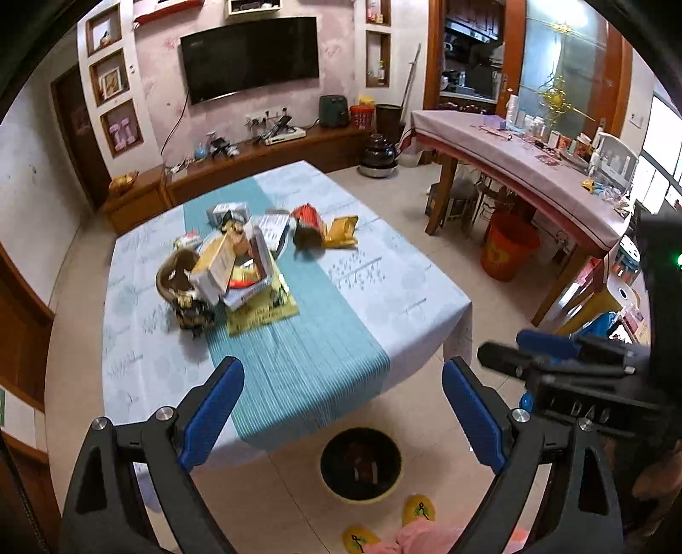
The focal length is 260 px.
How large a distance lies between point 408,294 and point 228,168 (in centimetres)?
168.5

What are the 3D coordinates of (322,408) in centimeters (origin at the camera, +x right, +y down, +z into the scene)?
(-2.4, 15.9, 32.2)

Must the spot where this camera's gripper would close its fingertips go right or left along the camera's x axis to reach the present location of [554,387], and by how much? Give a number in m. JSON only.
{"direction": "right", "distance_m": 0.094}

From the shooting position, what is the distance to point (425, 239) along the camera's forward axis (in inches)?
58.52

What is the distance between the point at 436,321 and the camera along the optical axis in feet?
1.237

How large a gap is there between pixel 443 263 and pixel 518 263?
429 millimetres

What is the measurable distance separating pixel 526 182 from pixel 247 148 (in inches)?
71.10

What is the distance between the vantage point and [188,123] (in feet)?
4.753

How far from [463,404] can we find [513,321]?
4.266ft

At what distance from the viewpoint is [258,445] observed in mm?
306

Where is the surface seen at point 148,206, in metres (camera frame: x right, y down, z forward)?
(-1.246, -0.532, 1.308)

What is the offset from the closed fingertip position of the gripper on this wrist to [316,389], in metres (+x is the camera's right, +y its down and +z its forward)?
(-0.030, 0.093, 0.185)

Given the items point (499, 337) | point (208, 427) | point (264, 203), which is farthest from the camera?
point (499, 337)

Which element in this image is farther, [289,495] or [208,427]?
[289,495]

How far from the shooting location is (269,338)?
1.195ft

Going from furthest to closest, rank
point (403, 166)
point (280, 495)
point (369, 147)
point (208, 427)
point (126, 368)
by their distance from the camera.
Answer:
point (403, 166), point (369, 147), point (280, 495), point (126, 368), point (208, 427)

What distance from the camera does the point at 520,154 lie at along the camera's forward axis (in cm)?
76.1

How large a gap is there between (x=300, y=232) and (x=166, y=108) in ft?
6.240

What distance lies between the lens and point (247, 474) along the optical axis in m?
0.714

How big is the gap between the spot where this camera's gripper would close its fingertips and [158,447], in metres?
0.095

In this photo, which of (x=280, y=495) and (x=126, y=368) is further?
(x=280, y=495)

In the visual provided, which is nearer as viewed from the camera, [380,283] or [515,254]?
[380,283]

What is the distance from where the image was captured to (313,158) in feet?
6.170

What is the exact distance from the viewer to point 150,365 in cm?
32.7

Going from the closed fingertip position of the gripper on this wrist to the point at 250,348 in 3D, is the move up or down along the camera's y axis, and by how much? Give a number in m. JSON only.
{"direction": "down", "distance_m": 0.051}

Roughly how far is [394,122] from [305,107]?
0.786m

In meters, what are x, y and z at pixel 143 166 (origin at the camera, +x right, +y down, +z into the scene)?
(-1.461, -0.909, 1.388)
